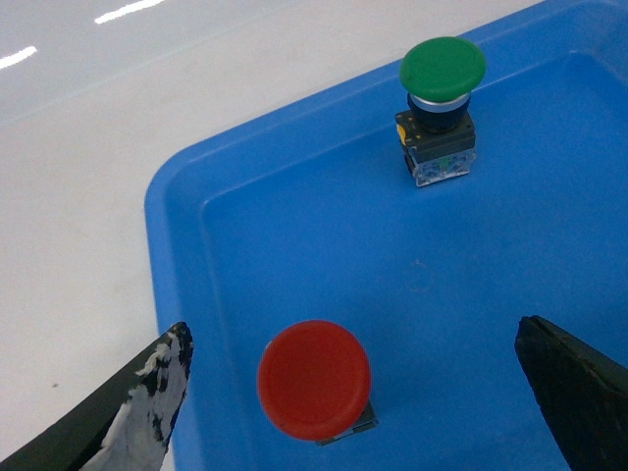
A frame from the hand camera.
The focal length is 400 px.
To make the green-capped button at (444, 68) bump the red button at (315, 372) by a sideways shove, should the shove go rightward or leftward, as the camera sees it?
(A) leftward
(B) rightward
A
In this frame rotated by 180 degrees, is the red button at (315, 372) to the right or left of the green-capped button at (444, 68)?
(A) right
(B) left
A
If you read the image row by row starting at the top edge, which of the red button at (315, 372) or the green-capped button at (444, 68) comes up first?
(A) the red button
(B) the green-capped button
B
